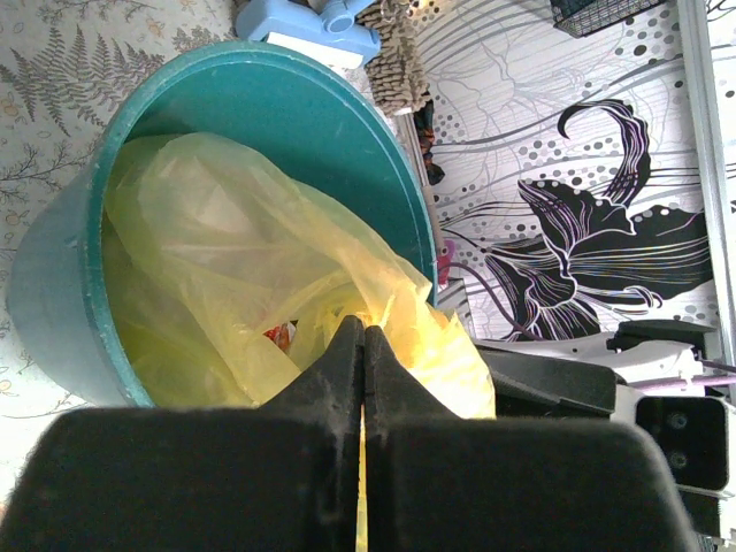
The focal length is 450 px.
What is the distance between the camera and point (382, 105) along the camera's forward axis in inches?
30.77

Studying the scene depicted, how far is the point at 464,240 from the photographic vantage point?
937mm

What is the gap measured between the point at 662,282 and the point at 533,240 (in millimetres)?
225

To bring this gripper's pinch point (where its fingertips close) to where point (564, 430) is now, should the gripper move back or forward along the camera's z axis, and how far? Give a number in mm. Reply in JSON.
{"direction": "back", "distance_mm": 116}

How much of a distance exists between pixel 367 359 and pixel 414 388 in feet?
0.07

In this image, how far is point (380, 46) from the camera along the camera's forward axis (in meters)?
0.69

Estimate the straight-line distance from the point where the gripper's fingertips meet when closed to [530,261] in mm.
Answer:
781

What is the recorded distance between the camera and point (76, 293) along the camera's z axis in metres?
0.17

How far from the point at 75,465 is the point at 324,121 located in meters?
0.31

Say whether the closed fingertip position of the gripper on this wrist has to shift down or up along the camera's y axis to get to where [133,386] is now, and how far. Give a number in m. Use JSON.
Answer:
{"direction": "down", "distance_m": 0.024}

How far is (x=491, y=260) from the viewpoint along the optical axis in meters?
0.91

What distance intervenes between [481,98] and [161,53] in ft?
1.88

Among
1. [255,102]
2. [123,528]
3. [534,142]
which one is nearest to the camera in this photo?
[123,528]

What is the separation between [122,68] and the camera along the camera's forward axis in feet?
1.47

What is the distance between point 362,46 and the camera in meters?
0.67

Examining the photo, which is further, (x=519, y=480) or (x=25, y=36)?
(x=25, y=36)

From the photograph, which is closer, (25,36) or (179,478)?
(179,478)

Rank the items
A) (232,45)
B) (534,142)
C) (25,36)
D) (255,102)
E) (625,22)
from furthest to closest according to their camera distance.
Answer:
(534,142) > (625,22) > (25,36) > (255,102) > (232,45)

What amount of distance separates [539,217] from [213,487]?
0.88m

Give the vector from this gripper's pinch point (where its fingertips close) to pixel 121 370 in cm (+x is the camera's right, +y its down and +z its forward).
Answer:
(-9.1, 1.7, 1.6)

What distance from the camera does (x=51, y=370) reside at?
1.111ft

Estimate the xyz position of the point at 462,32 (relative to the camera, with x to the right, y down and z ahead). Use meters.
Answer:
(0.178, -0.469, 0.826)

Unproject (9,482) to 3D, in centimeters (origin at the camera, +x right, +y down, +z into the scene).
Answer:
(-28.1, 15.6, 34.4)

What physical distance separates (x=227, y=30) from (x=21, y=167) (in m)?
0.31

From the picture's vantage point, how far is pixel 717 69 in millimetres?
621

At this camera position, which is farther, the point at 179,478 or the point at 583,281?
the point at 583,281

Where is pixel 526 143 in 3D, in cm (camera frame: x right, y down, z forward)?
(28.9, -25.6, 80.9)
